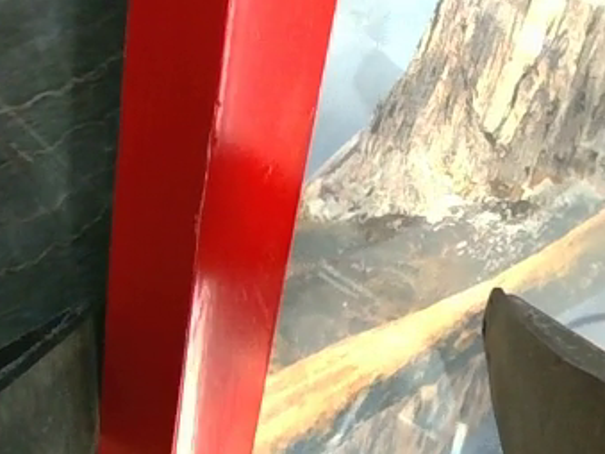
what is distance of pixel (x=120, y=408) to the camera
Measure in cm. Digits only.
13.8
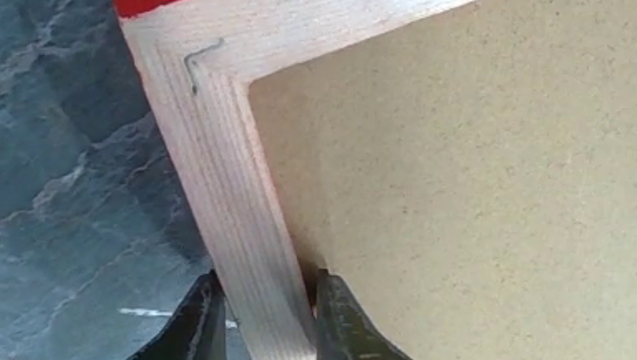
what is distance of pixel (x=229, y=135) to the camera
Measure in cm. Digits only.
12.0
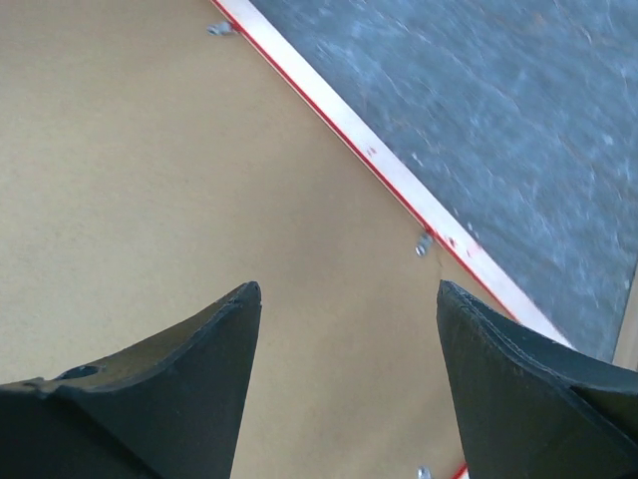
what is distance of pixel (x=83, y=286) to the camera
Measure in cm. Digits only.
25.3
